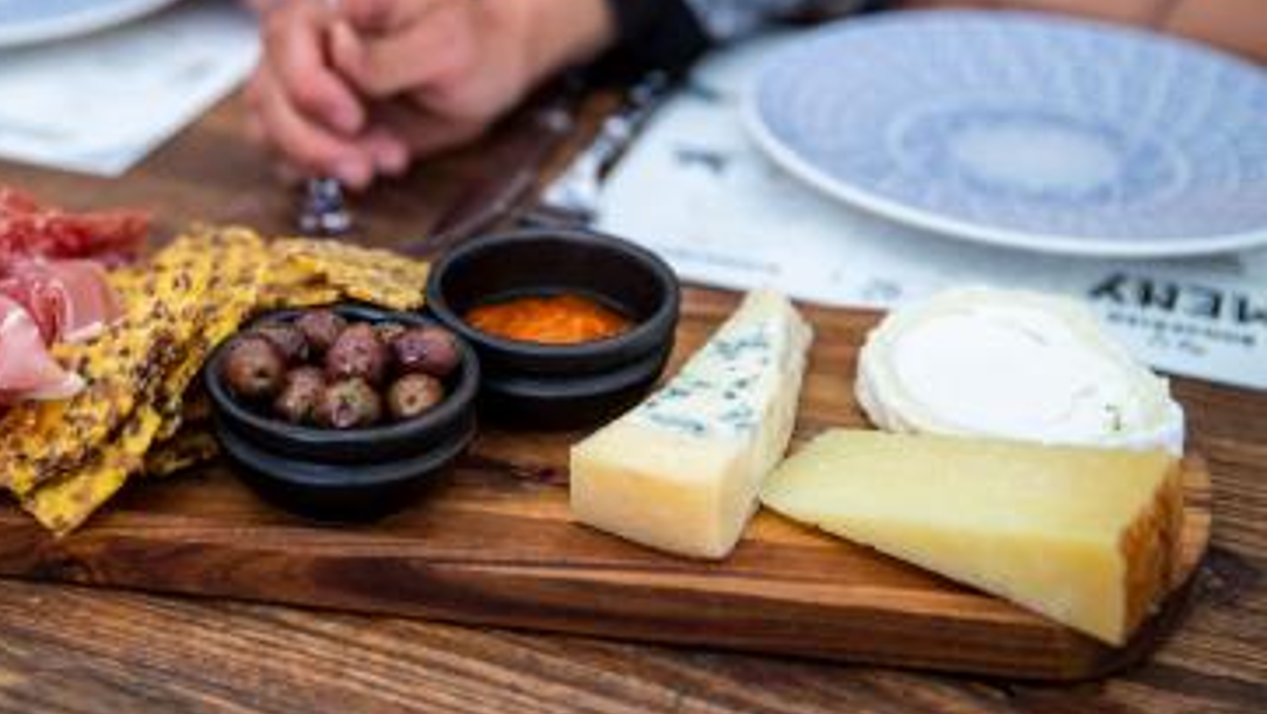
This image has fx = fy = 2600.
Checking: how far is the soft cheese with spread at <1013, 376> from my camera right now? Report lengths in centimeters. 80.5 cm
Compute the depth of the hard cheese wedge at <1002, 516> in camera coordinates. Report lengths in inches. 28.9 in
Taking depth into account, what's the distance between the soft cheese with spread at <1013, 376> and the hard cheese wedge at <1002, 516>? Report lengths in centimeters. 8.0 cm
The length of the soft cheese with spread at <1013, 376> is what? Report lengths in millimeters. 99 mm
